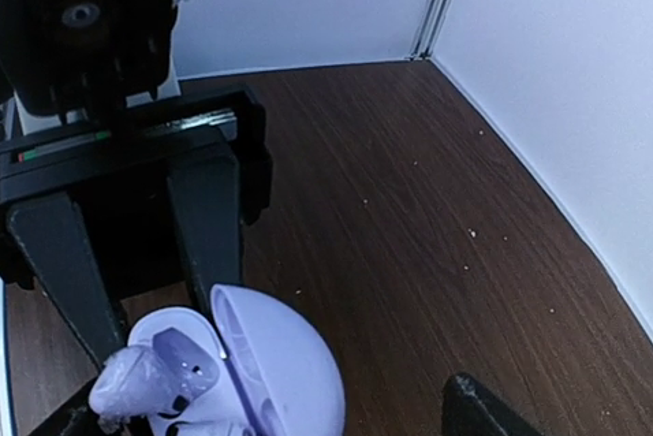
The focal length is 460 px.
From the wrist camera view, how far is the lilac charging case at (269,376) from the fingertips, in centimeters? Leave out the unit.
2.1
